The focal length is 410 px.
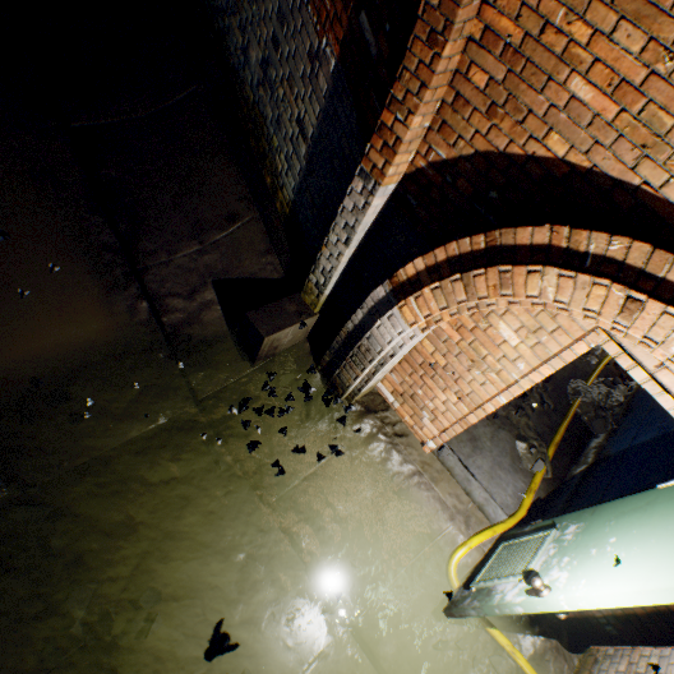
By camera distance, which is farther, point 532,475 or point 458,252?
point 532,475

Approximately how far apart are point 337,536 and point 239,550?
3.01 ft

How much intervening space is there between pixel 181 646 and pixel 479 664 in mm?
2604

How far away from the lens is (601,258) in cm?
227

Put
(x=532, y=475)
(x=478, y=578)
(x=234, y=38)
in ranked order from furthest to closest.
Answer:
(x=532, y=475)
(x=234, y=38)
(x=478, y=578)

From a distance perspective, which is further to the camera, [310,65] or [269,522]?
[269,522]

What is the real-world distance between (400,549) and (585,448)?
310cm

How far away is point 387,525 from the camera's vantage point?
395 centimetres

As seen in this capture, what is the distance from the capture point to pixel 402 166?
3.13m

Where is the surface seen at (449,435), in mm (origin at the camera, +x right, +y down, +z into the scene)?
(1110, 989, 4022)

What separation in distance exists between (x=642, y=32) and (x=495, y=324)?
190 centimetres

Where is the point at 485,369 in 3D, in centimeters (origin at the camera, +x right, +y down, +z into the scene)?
(126, 29, 352)

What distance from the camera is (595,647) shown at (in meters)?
3.65

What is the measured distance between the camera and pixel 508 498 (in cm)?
444

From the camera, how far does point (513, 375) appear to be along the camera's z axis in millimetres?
3359

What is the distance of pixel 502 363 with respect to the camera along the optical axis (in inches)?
134

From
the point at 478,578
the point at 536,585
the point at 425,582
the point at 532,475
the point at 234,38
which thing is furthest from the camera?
the point at 532,475

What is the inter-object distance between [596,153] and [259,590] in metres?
3.92

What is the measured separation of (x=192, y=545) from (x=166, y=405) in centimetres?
134

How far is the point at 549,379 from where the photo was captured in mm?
5955

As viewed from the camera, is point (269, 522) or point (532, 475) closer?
point (269, 522)

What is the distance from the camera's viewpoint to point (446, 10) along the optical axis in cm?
232

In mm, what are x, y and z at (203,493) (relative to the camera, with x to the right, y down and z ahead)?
(-1245, 1463, 3682)
